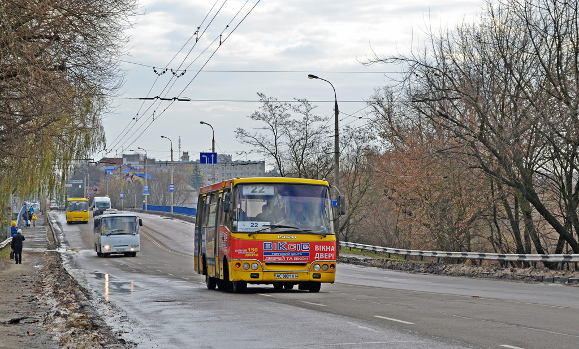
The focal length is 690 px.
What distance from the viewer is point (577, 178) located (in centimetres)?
2633

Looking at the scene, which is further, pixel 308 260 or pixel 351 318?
pixel 308 260

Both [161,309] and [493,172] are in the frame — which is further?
[493,172]

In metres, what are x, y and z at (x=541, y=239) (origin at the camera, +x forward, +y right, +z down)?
(30.45, 11.13, 2.86)

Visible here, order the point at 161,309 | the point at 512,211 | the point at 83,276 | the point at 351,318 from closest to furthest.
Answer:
the point at 351,318 < the point at 161,309 < the point at 83,276 < the point at 512,211

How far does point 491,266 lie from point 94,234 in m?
27.8

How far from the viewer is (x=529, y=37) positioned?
25.8 m

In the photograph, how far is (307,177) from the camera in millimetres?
54469

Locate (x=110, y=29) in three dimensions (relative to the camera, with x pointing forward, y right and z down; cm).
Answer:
(1545, -401, -325)

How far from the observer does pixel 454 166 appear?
90.6 feet

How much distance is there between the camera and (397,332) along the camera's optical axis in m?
9.09

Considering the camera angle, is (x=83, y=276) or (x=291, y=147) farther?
(x=291, y=147)

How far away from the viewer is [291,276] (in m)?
16.4

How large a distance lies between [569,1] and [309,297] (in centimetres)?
1543

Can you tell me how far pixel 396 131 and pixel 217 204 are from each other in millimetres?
28330

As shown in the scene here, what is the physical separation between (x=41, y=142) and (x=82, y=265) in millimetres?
18562

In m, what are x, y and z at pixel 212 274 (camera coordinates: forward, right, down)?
(18.73, -2.10, 2.73)

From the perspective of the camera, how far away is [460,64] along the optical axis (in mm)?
28453

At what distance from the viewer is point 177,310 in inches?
497

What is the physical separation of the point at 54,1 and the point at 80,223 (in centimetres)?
6291

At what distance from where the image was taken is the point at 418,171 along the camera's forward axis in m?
37.6

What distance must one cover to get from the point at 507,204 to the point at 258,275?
17683mm

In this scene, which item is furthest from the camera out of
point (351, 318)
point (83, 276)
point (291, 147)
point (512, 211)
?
point (291, 147)
